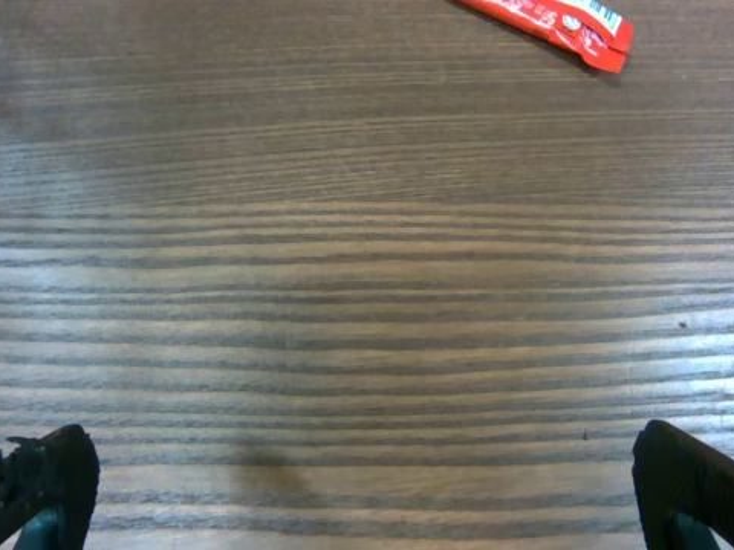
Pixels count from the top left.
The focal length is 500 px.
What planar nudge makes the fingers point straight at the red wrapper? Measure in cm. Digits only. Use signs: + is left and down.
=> -8.3, -7.6
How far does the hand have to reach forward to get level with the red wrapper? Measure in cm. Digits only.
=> 16.0
